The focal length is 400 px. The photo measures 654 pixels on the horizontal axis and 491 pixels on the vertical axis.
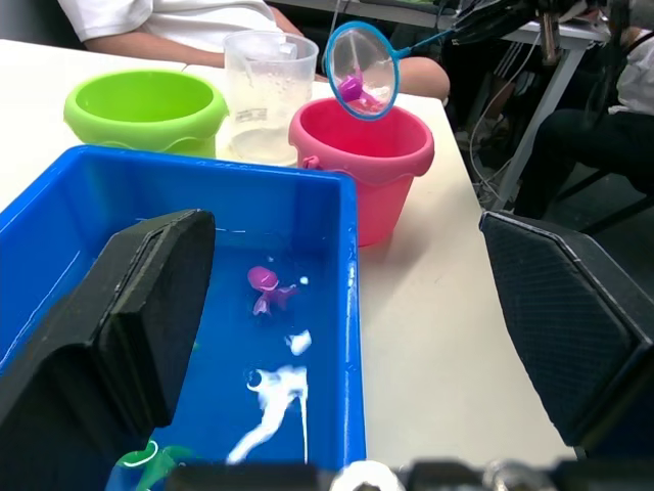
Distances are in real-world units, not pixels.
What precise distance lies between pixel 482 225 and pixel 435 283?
24.6 cm

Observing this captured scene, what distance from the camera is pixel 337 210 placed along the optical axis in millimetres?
267

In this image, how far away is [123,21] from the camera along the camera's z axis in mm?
804

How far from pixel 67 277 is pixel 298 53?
32.7 centimetres

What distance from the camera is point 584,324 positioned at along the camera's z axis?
0.208 ft

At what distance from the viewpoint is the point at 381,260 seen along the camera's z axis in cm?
34.8

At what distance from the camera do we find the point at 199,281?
86 mm

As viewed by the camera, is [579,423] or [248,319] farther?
[248,319]

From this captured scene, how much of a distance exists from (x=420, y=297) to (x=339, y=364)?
158 mm

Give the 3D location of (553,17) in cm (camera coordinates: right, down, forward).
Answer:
(20.0, -19.7, 34.7)

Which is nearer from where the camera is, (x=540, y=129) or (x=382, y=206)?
(x=382, y=206)

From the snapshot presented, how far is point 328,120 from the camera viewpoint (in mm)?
360

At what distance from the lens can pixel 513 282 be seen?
0.085 m

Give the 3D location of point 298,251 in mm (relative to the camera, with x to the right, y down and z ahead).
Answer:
(-21, 6, 310)

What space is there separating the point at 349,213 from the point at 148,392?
0.201 metres

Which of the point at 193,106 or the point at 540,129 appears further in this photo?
the point at 540,129

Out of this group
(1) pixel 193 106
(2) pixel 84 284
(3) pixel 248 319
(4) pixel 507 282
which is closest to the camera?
(2) pixel 84 284

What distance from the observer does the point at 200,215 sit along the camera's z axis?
87mm

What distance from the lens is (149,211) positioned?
29.6 centimetres

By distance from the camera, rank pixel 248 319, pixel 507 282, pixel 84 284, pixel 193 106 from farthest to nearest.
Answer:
1. pixel 193 106
2. pixel 248 319
3. pixel 507 282
4. pixel 84 284

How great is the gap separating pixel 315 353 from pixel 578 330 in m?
0.198

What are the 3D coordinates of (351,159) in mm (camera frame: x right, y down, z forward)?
(18, -59, 286)
